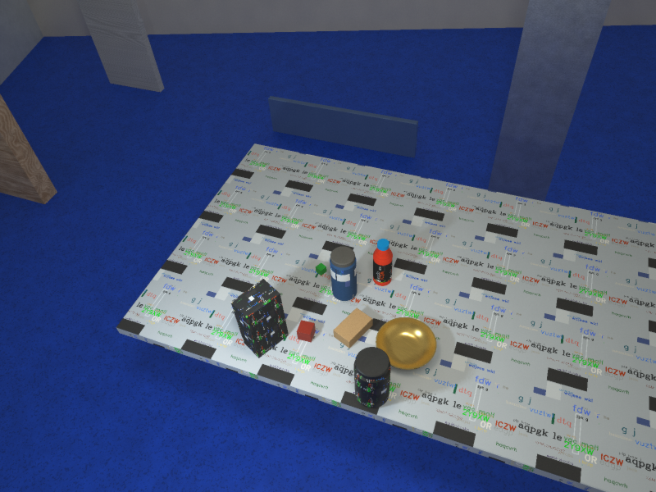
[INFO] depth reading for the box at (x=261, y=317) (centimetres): 121
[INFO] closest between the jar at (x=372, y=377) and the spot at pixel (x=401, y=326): jar at (x=372, y=377)
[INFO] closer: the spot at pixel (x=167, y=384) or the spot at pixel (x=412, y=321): spot at pixel (x=412, y=321)
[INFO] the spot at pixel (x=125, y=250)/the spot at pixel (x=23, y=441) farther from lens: spot at pixel (x=125, y=250)
